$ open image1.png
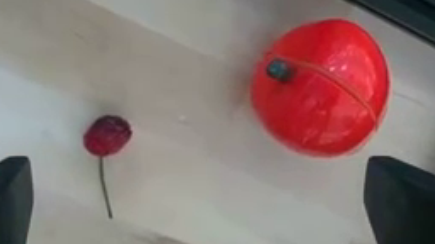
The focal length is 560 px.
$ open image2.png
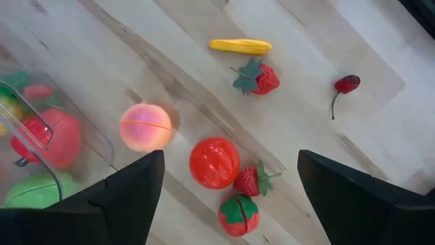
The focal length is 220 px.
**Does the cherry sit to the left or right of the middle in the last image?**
Right

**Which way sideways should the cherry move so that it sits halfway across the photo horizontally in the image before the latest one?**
Right

